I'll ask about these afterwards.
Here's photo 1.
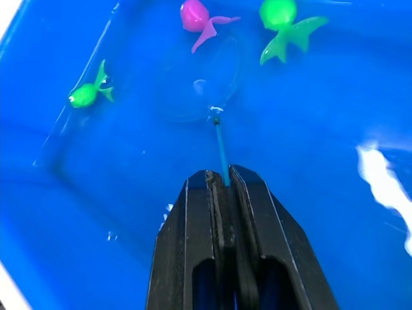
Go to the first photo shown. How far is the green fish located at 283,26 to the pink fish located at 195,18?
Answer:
Roughly 0.055m
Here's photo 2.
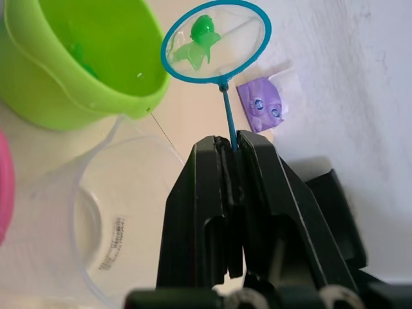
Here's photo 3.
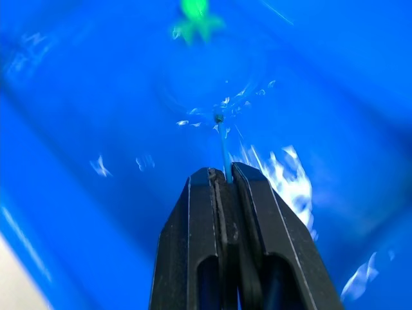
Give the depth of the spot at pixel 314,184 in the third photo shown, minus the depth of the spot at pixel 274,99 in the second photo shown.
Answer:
-0.510m
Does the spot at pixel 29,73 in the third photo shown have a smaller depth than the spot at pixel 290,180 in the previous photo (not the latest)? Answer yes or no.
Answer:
No
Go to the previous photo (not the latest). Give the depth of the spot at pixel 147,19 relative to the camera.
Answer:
Roughly 0.209m
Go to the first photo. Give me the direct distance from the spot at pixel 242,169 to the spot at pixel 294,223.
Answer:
Roughly 0.025m
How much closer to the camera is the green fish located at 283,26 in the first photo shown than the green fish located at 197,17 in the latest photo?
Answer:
0.031m
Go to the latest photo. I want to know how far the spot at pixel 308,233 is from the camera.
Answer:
Roughly 0.061m
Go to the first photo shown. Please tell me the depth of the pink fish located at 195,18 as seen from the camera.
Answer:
Roughly 0.159m
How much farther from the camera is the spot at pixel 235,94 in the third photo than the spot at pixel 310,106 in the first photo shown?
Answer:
0.022m
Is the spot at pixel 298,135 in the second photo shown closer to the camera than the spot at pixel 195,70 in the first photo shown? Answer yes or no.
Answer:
No
